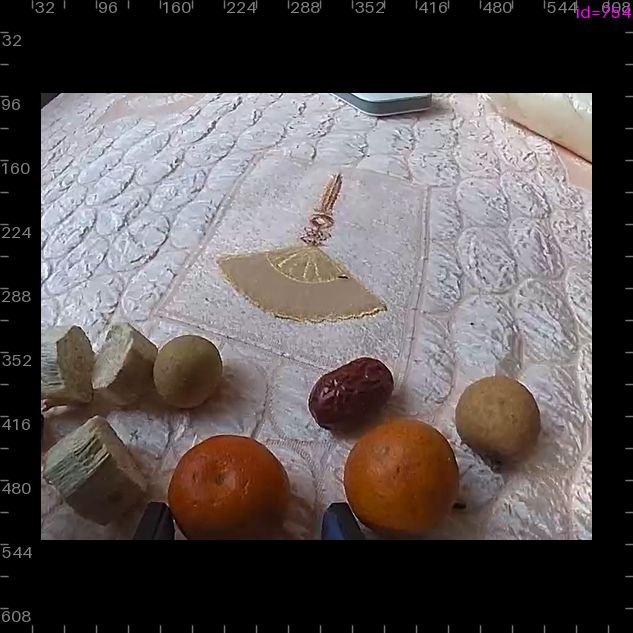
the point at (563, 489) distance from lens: 12.2cm
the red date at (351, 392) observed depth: 13.2cm
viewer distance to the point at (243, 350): 16.1cm
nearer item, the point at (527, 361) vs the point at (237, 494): the point at (237, 494)
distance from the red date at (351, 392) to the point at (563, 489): 8.2cm
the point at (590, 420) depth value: 13.8cm
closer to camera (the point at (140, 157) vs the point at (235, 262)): the point at (235, 262)
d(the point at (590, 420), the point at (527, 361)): 3.4cm
